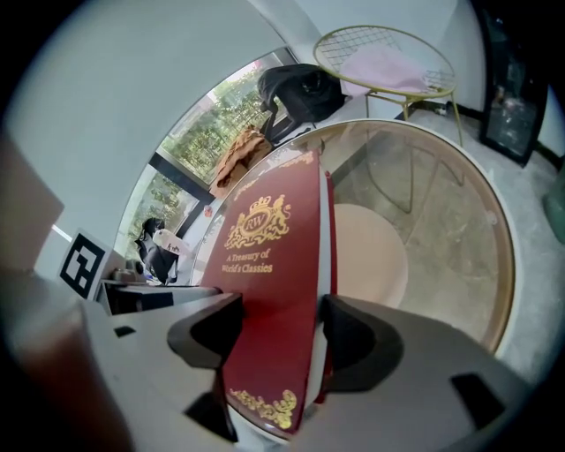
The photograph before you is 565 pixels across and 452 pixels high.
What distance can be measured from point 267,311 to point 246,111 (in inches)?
38.61

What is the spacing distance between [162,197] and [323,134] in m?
1.000

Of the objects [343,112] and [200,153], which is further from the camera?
[200,153]

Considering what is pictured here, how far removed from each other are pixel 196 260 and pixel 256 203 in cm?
31.7

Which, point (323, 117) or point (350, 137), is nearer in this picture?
point (350, 137)

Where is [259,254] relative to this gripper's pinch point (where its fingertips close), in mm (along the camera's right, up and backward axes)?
(-12, 30, -6)

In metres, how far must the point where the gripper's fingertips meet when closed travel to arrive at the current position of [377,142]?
0.344

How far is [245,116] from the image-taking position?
0.671 meters

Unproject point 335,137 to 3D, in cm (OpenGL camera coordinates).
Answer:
(13.8, 23.2, -28.9)

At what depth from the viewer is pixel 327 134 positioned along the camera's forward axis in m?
0.299

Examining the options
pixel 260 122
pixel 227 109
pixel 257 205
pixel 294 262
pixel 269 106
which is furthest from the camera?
pixel 260 122

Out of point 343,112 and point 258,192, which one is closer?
point 258,192

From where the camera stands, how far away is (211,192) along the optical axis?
641 mm

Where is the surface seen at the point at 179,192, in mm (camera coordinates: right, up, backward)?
(-680, 238, -743)

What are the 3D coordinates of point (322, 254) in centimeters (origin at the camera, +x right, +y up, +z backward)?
(3.0, -2.0, -9.4)

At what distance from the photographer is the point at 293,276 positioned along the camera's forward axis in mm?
93

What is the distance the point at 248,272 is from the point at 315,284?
5.9cm

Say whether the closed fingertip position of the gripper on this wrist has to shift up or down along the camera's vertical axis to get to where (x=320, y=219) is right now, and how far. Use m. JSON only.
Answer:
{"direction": "up", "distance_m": 0.060}

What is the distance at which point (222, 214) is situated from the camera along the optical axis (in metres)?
0.403

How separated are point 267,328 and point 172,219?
3.551 feet

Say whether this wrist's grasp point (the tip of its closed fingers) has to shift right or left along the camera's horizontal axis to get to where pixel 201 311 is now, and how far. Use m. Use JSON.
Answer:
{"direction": "left", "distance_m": 0.033}

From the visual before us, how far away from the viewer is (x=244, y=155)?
482 mm

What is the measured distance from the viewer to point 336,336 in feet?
0.203

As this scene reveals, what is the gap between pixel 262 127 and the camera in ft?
1.858

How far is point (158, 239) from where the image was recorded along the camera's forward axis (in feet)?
1.676

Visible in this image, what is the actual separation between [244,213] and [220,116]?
856 mm

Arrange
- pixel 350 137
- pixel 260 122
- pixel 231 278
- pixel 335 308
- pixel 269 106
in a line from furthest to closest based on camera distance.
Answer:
pixel 260 122
pixel 269 106
pixel 350 137
pixel 231 278
pixel 335 308
